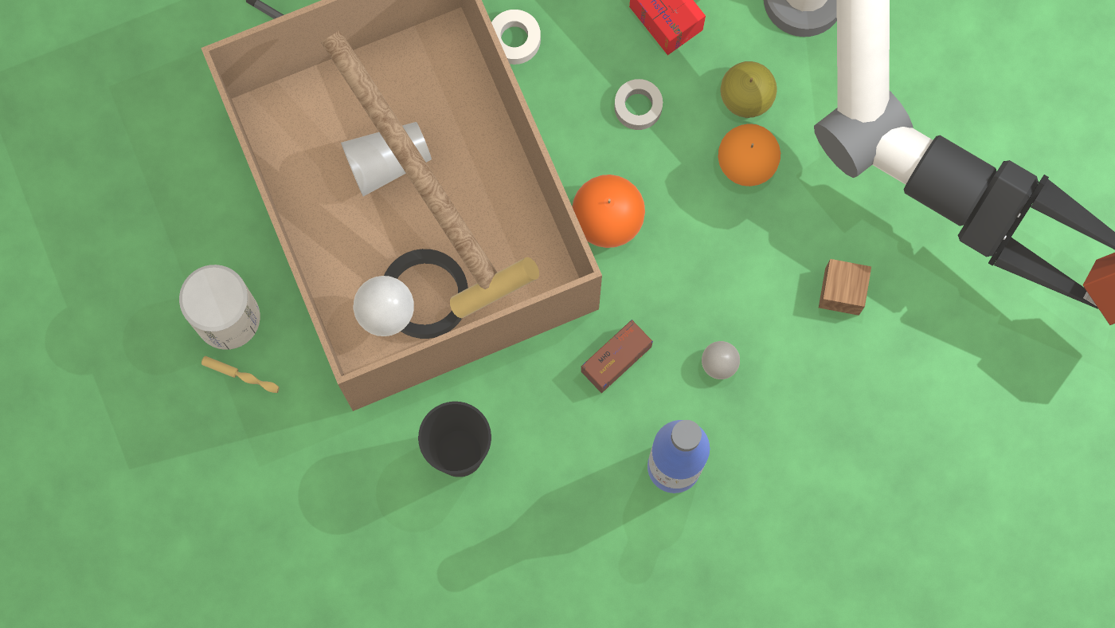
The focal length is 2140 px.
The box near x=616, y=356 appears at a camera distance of 238 cm.
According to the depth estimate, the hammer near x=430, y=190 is 232 cm from the camera.
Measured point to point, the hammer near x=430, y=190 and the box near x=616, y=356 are 28 cm apart.
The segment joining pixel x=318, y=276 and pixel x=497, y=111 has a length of 28 cm.
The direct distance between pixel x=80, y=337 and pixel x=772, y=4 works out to 88 cm.
